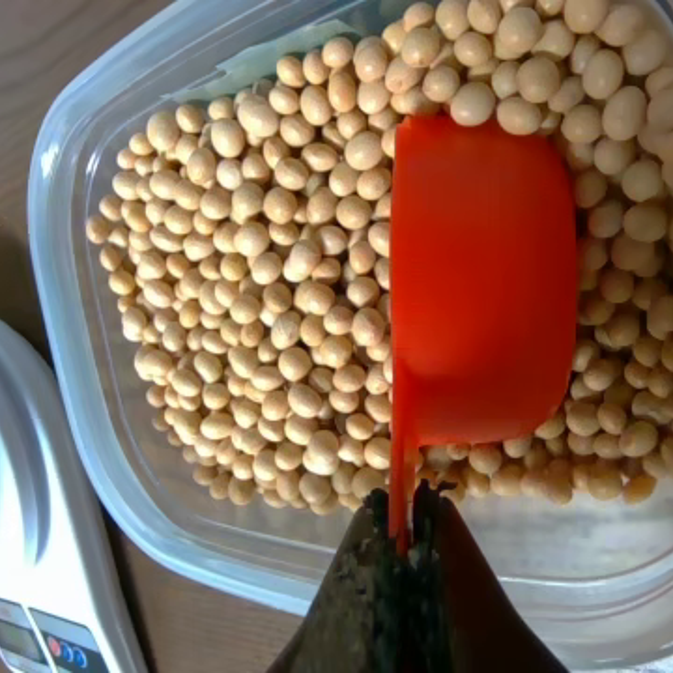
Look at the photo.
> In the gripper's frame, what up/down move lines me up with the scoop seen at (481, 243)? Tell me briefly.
Move 4.3 cm up.
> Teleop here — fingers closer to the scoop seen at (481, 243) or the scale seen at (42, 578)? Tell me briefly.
The answer is the scoop.
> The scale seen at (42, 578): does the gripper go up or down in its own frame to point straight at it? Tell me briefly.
It's down in the gripper's frame.
